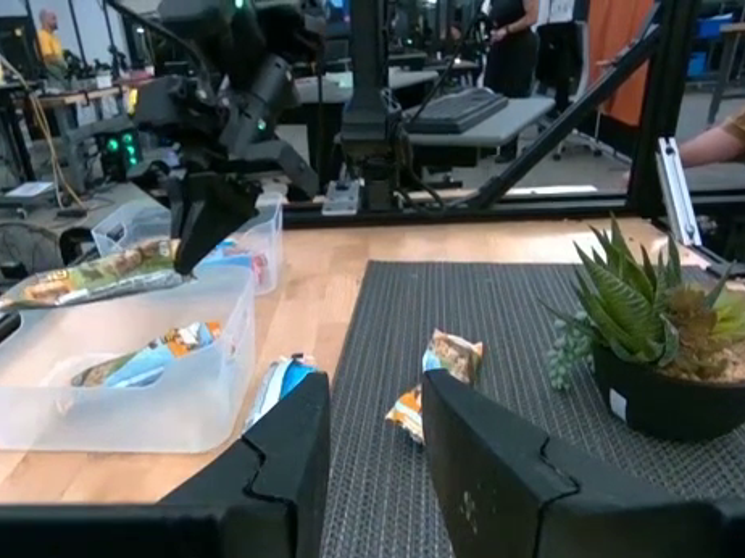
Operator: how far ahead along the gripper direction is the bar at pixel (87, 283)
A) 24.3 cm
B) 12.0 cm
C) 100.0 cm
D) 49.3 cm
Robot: A) 24.3 cm
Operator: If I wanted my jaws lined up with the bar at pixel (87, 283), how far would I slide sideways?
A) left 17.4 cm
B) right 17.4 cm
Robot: A) left 17.4 cm
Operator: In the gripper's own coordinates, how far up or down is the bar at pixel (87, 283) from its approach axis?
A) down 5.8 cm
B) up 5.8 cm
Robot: A) down 5.8 cm
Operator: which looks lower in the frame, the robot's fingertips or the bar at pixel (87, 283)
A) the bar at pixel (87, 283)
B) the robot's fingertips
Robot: B) the robot's fingertips
